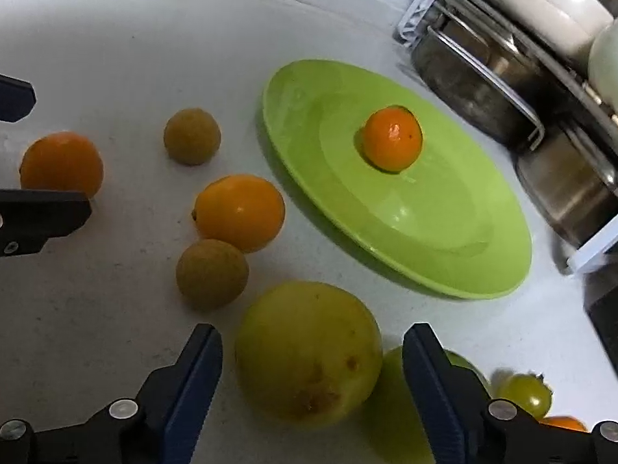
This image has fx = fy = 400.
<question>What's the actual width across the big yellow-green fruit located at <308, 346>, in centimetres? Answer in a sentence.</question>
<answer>In reality, the big yellow-green fruit located at <308, 346> is 4.4 cm wide.</answer>
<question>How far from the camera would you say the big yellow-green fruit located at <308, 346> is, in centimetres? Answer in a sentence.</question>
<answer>The big yellow-green fruit located at <308, 346> lies at roughly 10.8 cm from the camera.</answer>
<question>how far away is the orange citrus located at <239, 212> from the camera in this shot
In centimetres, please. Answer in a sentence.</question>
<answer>Relative to the camera, the orange citrus located at <239, 212> sits at a depth of 15.5 cm.</answer>
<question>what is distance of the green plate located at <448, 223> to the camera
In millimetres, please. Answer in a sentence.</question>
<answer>Measured from the camera, the green plate located at <448, 223> is 259 mm away.</answer>
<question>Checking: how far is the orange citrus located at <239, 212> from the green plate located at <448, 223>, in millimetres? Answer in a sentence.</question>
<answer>In the real scene, the orange citrus located at <239, 212> and the green plate located at <448, 223> are separated by 159 mm, point to point.</answer>
